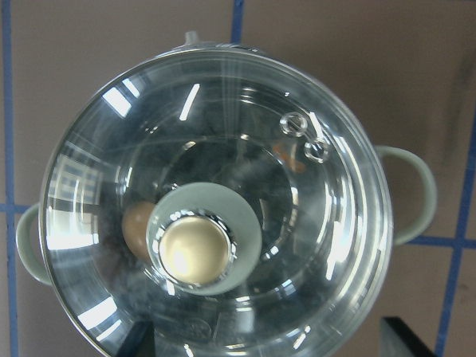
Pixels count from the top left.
<question>How far is it, along the gripper's heading, from the fingertips to the pot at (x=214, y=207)?</question>
<answer>approximately 2.1 inches</answer>
<question>Estimate how far the pot sits to the left or right of the gripper tips.</question>
<answer>left by 1.0 inches</answer>
